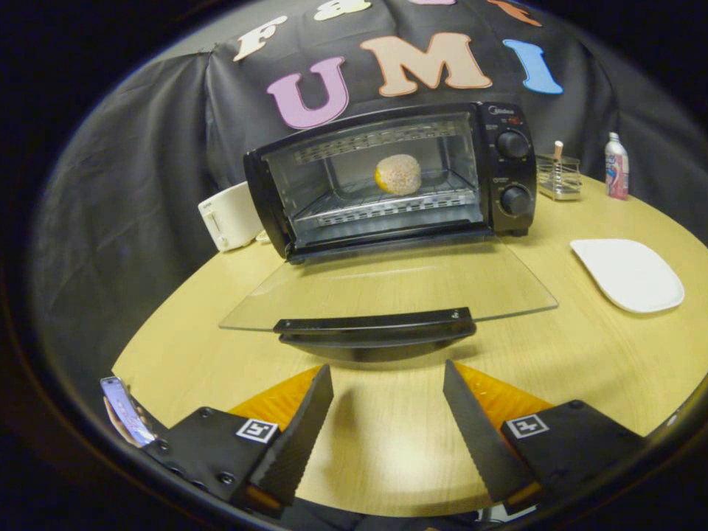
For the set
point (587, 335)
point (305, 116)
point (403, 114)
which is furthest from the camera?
point (305, 116)

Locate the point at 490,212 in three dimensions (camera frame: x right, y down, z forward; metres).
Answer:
(0.157, -0.074, 0.245)

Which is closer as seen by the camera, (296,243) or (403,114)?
(403,114)

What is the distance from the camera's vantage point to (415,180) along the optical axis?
27.2 centimetres

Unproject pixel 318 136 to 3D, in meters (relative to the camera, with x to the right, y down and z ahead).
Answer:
(-0.048, -0.170, 0.239)

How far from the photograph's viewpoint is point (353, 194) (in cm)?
47.8

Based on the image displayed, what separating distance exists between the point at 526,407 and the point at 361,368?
12.7 cm

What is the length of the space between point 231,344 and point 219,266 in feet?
1.07

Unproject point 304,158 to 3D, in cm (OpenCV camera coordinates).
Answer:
(-8.1, -18.4, 32.6)

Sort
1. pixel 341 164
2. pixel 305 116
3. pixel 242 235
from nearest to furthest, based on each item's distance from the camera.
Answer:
1. pixel 341 164
2. pixel 242 235
3. pixel 305 116

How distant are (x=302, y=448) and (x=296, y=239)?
11.57 inches

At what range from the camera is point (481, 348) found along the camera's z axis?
154 mm

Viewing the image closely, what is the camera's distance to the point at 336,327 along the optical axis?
0.494ft

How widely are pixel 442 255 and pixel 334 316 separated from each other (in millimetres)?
148

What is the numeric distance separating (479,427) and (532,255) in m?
0.25

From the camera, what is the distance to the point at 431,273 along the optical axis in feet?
0.82

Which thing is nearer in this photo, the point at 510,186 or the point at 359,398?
the point at 359,398

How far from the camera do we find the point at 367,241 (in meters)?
0.30

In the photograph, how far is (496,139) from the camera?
0.615 feet

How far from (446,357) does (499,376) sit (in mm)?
45

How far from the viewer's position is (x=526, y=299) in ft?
0.58

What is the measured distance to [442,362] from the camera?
156mm

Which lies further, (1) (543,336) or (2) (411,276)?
(2) (411,276)
